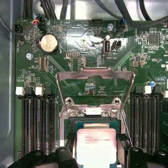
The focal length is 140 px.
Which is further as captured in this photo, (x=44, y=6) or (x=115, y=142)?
(x=44, y=6)

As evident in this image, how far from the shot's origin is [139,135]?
0.159 meters

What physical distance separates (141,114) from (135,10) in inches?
5.22

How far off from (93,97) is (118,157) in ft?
0.225

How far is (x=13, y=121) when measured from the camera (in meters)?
0.161

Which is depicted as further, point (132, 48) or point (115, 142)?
point (132, 48)

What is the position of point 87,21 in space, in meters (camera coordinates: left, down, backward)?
(-0.004, -0.074, -0.165)

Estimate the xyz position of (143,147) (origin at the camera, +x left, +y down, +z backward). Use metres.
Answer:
(-0.070, 0.075, -0.158)

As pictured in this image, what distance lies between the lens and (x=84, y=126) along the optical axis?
5.81 inches

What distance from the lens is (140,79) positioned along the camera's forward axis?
162 mm

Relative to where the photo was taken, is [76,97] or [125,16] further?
[76,97]

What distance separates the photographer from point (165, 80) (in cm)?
16.1

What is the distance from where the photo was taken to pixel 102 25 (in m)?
0.163

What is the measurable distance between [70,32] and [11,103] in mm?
108

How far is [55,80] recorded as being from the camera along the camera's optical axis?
167 millimetres

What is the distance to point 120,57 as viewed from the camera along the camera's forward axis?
0.536 ft

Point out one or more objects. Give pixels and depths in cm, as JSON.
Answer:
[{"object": "cpu", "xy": [96, 147], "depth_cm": 14.0}, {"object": "black-framed socket", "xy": [95, 119], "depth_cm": 15.4}]

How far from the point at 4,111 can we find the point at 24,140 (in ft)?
0.137
